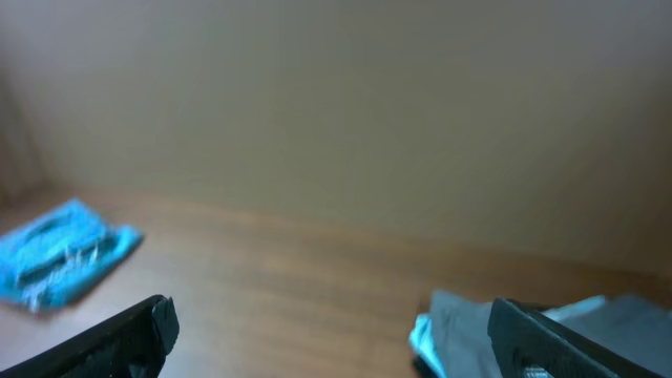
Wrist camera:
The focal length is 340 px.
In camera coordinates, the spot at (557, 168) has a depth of 62.8 centimetres.
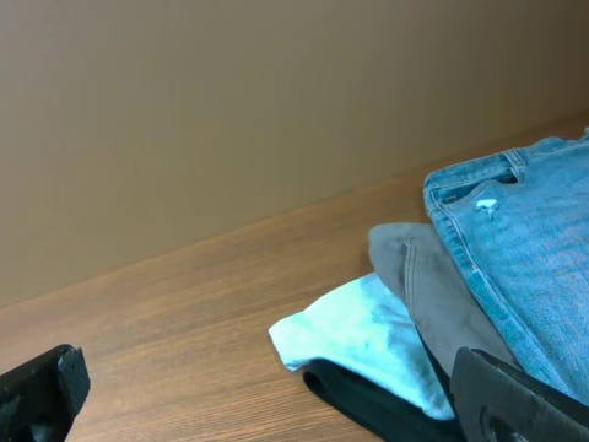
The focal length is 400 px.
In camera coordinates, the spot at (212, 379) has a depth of 36.7 centimetres.
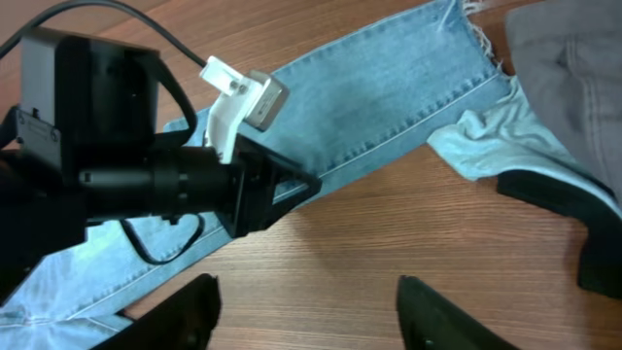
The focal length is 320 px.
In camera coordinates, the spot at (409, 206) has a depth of 30.7 centimetres.
